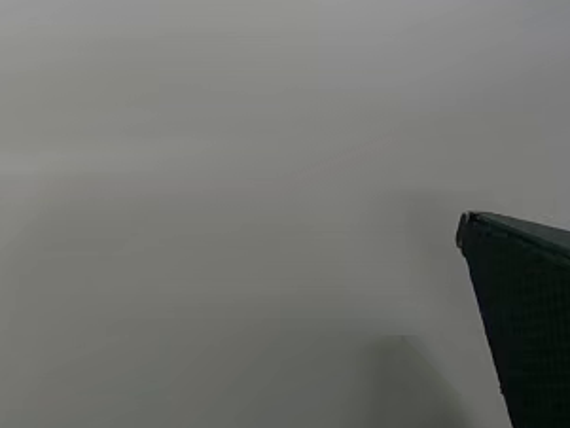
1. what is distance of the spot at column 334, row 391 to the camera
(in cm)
Roughly 9.6 cm from the viewpoint.
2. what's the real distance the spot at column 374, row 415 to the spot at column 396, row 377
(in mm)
~6 mm
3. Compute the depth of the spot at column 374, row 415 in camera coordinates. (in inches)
Around 3.7 in.
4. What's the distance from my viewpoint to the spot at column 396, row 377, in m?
Its depth is about 0.098 m.
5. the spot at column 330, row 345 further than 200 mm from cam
No.
